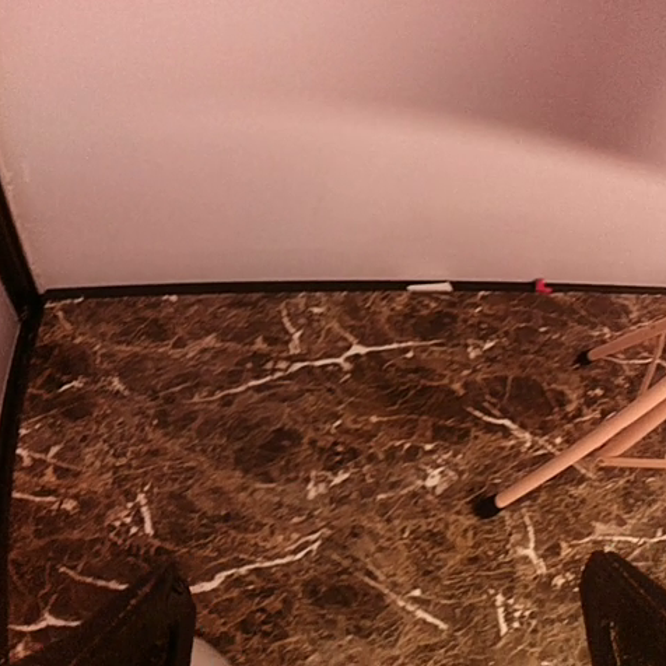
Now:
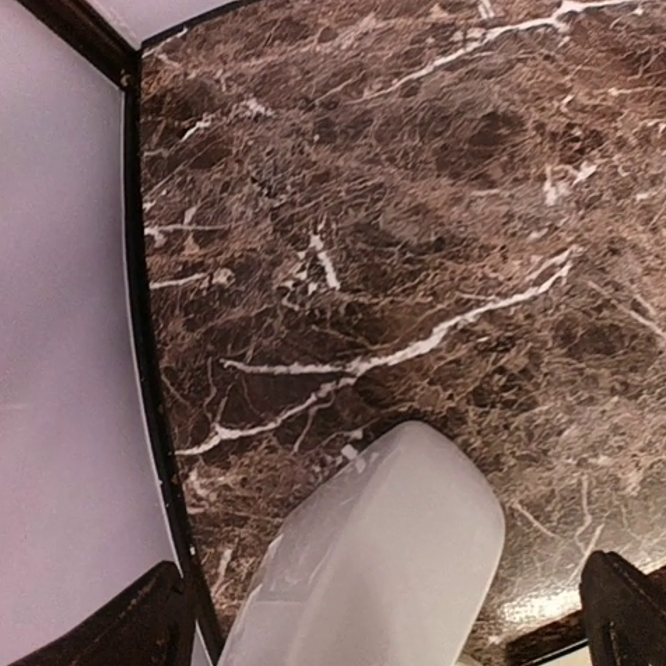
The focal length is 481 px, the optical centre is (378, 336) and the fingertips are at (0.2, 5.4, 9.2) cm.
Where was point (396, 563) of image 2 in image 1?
out of view
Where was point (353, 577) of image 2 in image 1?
out of view
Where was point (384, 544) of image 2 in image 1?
out of view
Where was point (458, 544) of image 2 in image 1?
out of view
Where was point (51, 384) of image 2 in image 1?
out of view
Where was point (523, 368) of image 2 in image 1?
[279, 610]
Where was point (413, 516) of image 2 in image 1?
out of view
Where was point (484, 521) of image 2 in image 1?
out of view
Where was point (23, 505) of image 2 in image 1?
out of view
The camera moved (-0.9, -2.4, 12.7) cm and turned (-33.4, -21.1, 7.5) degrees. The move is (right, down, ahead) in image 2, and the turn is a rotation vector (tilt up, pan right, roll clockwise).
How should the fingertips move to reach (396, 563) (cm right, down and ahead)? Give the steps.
Same point in image 1: out of view, so can't triangulate
Depth by eye ≈ 14.9 cm
Right of the camera ≈ 0.6 cm
Down from the camera ≈ 7.6 cm
From the fingertips = (right, down, depth) - fingertips = (0.6, 7.6, 14.9) - (0.2, 5.4, 9.2) = (0.4, 2.2, 5.7) cm
If I closed now, would that point be between the fingertips? no
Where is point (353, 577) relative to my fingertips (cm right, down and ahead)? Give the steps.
Same point in image 1: out of view, so can't triangulate
Depth by eye ≈ 13.3 cm
Right of the camera ≈ -0.8 cm
Down from the camera ≈ 7.3 cm
From the fingertips = (right, down, depth) - fingertips = (-0.8, 7.3, 13.3) - (0.2, 5.4, 9.2) = (-1.0, 1.9, 4.1) cm
If I closed now, would that point be between the fingertips? no
